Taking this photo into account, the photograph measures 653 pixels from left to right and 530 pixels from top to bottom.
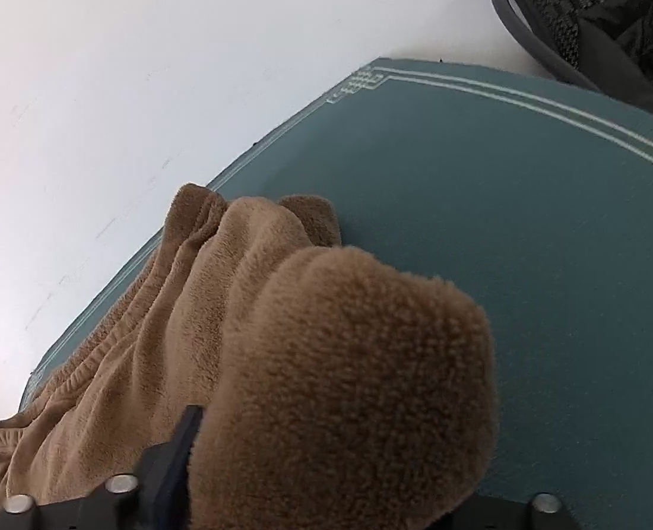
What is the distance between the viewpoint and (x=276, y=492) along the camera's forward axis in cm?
6.2

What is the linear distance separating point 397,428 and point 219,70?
50.7 cm

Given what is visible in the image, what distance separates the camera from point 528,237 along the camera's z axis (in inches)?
6.60

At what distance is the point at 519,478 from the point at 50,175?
59.4cm

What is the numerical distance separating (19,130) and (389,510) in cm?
58.4

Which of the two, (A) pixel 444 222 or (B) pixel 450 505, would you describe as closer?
(B) pixel 450 505

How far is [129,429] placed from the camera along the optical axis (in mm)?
164

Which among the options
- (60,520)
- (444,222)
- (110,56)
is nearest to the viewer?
(60,520)

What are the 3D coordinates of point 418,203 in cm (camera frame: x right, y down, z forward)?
(6.1, -4.1, 23.4)

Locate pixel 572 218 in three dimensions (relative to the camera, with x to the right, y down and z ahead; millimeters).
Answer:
(129, -28, 160)

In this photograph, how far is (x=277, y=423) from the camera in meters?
0.065

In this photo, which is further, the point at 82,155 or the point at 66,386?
the point at 82,155

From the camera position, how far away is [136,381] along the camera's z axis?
0.181m

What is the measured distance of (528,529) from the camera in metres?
0.061

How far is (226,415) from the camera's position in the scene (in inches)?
2.72

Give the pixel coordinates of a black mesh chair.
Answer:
[573, 2]

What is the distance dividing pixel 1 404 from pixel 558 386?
0.934 meters

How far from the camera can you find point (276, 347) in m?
0.069
